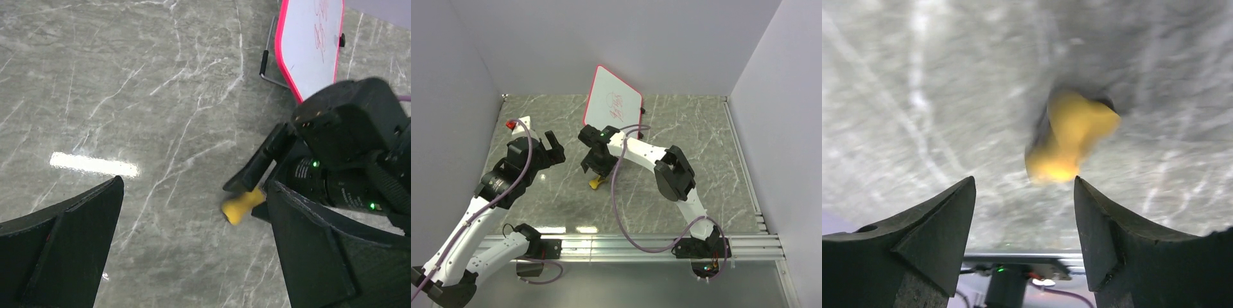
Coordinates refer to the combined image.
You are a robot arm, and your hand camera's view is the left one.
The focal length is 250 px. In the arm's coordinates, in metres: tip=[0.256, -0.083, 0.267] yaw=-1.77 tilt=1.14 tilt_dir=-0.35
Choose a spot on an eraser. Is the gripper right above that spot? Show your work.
Eraser: at (241, 206)
Going straight down, the gripper lands at: (150, 203)
Offset right in the image ≈ 0.142 m
Offset up in the image ≈ -0.002 m
Image right, in the arm's axes = (cos(yaw), sin(yaw)) = (cos(-1.77), sin(-1.77)) = (-0.198, -0.980)
Image up, in the arm's axes = (-sin(yaw), cos(yaw)) = (0.980, -0.198)
Move = offset right · image right + offset up · image up = 0.142 · (-0.198, -0.980) + (-0.002) · (0.980, -0.198) = (-0.030, -0.139) m
Goal = tip + move = (0.256, -0.083) + (-0.030, -0.139) = (0.226, -0.222) m
Length of the move = √((-0.030)² + (-0.139)²) = 0.142 m
Lined up (within 0.02 m)? 0.142 ≥ 0.02, so no
